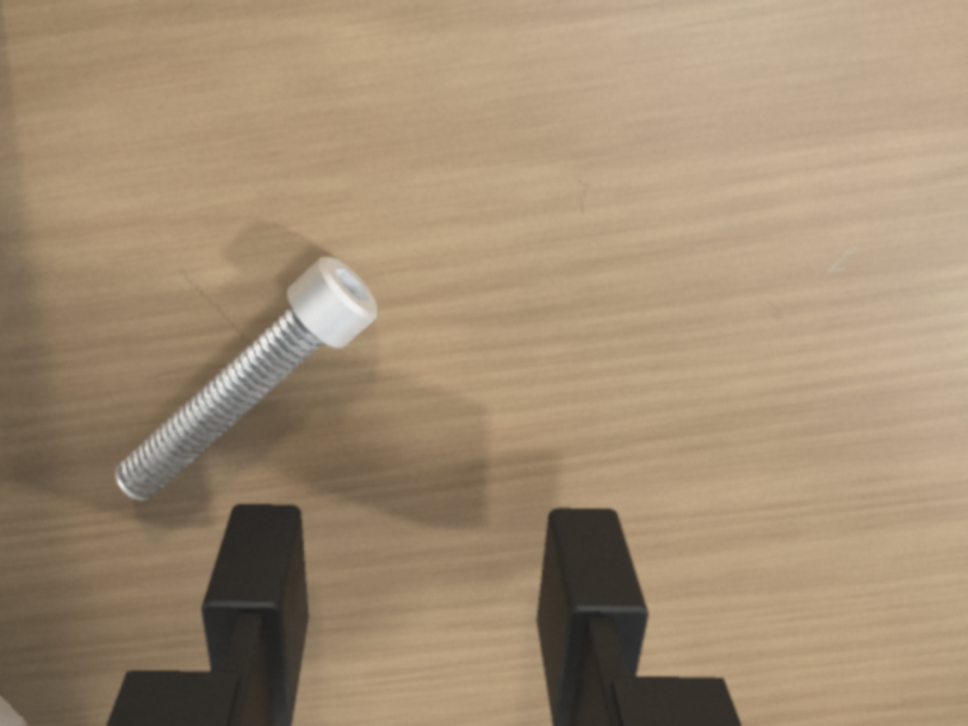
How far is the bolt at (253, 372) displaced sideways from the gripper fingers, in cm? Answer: The left-right offset of the bolt at (253, 372) with respect to the end effector is 2.7 cm to the left.
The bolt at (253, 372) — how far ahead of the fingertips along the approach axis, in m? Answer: To be level with the bolt at (253, 372), the gripper must still advance 0.008 m.
